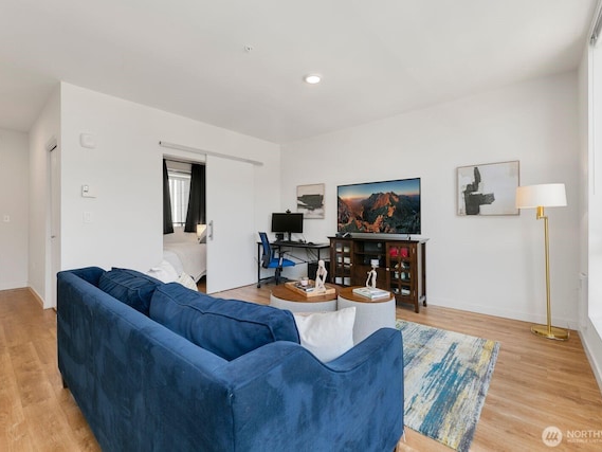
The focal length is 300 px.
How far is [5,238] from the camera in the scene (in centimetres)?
471

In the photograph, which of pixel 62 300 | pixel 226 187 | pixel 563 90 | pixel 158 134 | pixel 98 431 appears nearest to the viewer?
pixel 98 431

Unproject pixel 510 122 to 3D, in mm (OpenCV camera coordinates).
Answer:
(2293, -1134, 3252)

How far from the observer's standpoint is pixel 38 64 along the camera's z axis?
2.74 metres

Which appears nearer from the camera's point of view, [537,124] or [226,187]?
[537,124]

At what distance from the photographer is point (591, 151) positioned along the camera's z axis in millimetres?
2358

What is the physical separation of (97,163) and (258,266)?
2.78 metres

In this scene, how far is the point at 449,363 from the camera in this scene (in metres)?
2.27

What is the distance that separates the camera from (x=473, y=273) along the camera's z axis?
3520 millimetres

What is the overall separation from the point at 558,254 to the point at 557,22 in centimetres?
210

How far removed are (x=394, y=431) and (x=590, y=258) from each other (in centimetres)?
223

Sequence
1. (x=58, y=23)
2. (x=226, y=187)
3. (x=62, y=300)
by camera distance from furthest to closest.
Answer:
1. (x=226, y=187)
2. (x=58, y=23)
3. (x=62, y=300)

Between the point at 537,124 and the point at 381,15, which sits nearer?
the point at 381,15

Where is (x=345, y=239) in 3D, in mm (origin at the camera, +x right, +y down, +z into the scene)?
(634, 198, 4245)

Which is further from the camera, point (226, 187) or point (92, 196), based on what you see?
point (226, 187)

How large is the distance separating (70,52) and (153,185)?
1613mm

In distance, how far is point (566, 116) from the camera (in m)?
2.95

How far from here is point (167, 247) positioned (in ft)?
15.3

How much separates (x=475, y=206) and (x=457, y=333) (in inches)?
58.9

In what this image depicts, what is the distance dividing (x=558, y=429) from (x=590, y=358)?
103 centimetres

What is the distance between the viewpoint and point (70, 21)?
216cm

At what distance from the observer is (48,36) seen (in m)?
2.33

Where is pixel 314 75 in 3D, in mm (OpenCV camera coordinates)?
(138, -1506, 2983)
